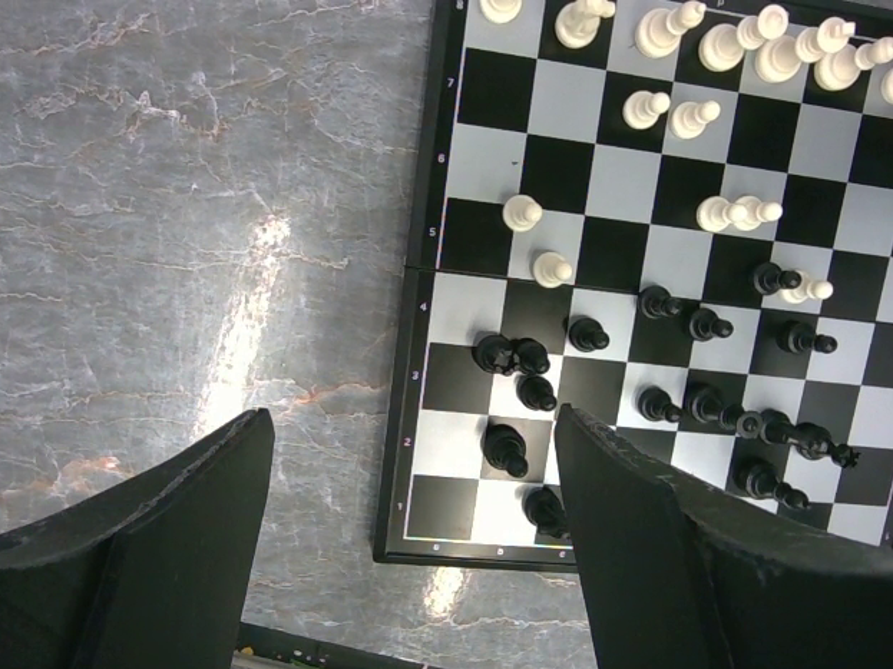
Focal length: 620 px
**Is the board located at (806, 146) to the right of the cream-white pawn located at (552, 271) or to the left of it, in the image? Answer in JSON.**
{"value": "right"}

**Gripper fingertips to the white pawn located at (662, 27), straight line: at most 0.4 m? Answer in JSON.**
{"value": true}

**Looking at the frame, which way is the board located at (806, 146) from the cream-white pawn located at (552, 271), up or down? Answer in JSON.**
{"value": "up"}

